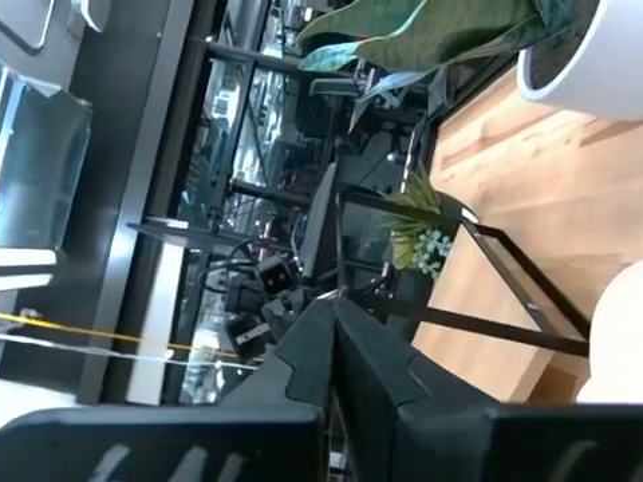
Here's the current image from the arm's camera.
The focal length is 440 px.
Figure out the distance from the fingertips to the white pot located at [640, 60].
Options: 5.3 inches | 2.6 inches | 10.9 inches
10.9 inches
